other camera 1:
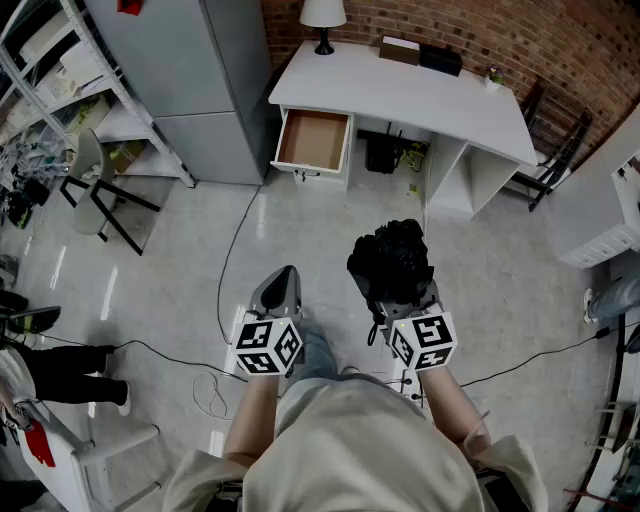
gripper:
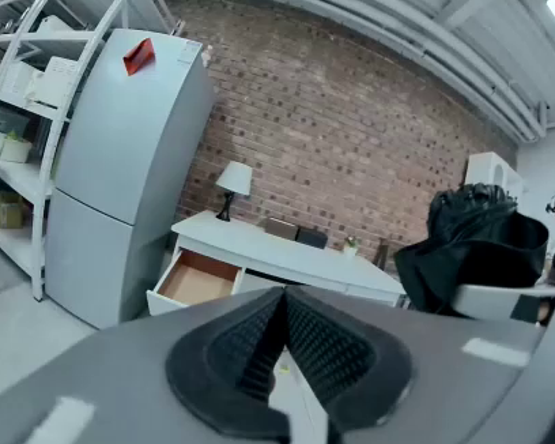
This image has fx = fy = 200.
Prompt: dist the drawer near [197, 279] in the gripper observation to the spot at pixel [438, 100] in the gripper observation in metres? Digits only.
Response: 2.45

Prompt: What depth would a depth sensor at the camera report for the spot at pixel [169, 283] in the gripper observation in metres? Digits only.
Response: 0.87

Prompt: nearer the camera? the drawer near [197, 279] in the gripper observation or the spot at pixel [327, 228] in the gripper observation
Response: drawer near [197, 279] in the gripper observation

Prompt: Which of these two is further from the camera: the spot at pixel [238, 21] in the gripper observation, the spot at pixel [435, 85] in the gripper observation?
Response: spot at pixel [435, 85] in the gripper observation

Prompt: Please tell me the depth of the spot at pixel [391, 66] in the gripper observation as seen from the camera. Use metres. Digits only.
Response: 1.33

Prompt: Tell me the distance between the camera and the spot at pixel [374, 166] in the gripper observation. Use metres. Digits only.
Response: 1.48

